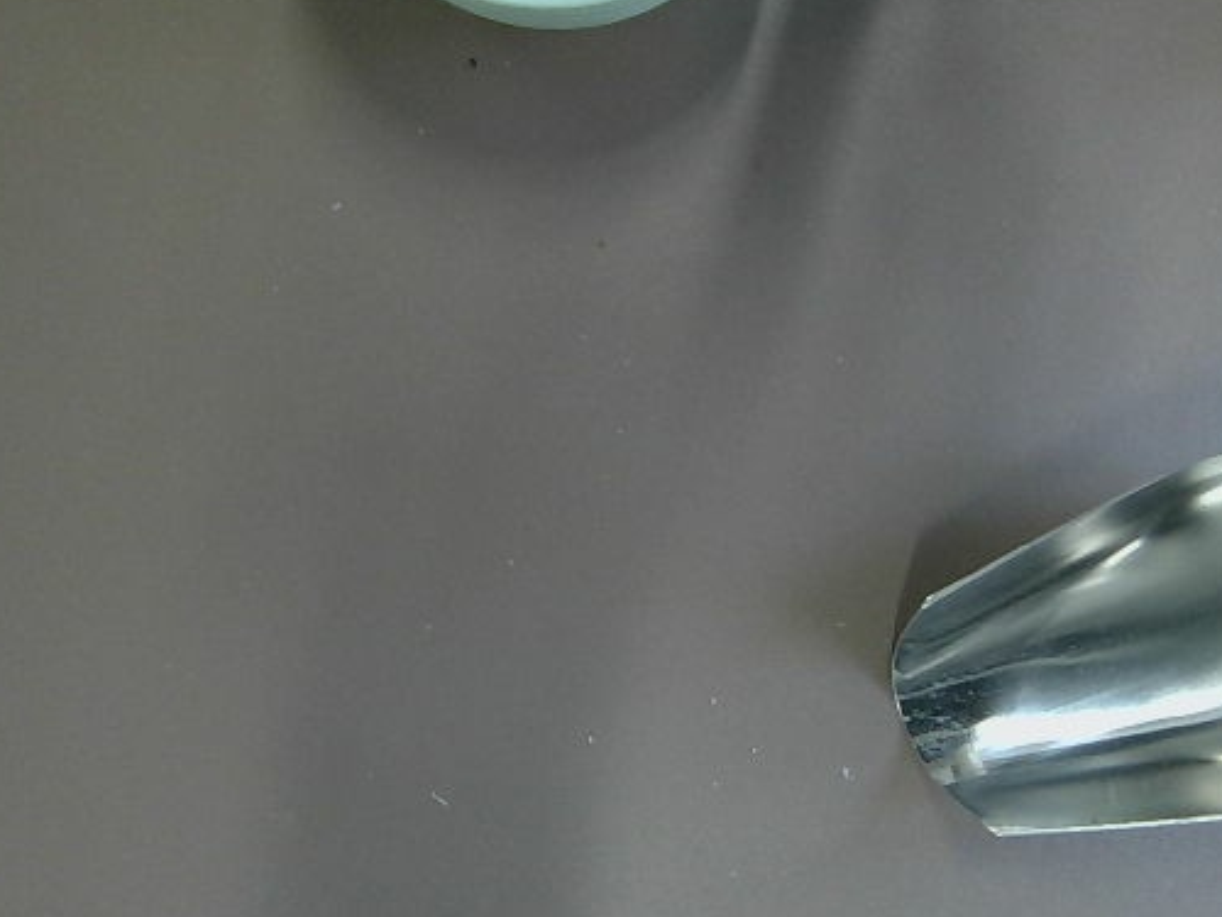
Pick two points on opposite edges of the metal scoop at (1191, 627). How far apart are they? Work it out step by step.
Physical span ≈ 9.9 cm
Endpoints: (1178, 471), (1209, 819)
Span in pixels = √((1209 − 1178)² + (819 − 471)²) = 349 px
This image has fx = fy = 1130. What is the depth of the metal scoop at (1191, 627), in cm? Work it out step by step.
Depth = focal length × physical span / span in pixels = 1130 × 9.9 / 349 = 32.1 cm
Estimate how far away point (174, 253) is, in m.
0.33
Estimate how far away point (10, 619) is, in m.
0.33
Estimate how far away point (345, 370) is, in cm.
32.9
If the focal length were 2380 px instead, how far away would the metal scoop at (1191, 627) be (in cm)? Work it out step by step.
Depth = focal length × physical span / span in pixels = 2380 × 9.9 / 349 = 67.5 cm
